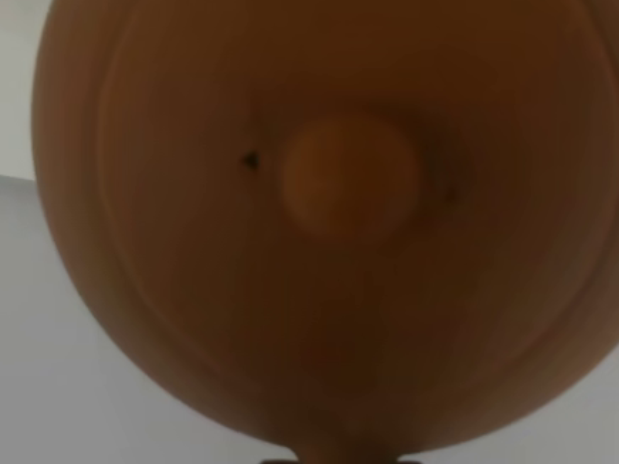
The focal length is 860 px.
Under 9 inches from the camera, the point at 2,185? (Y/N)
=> N.
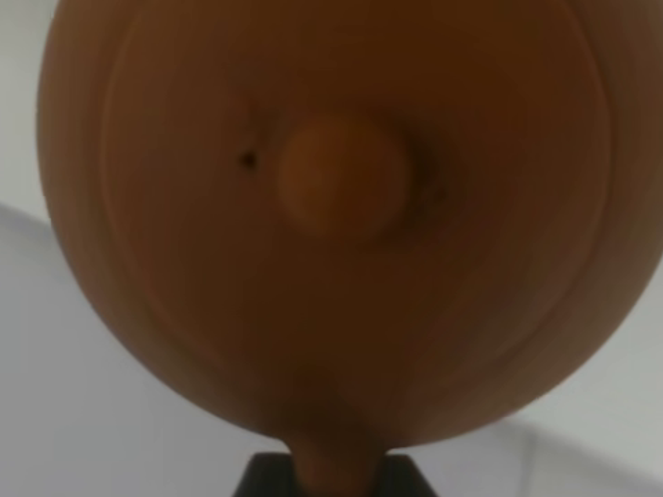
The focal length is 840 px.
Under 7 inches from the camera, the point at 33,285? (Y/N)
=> N.
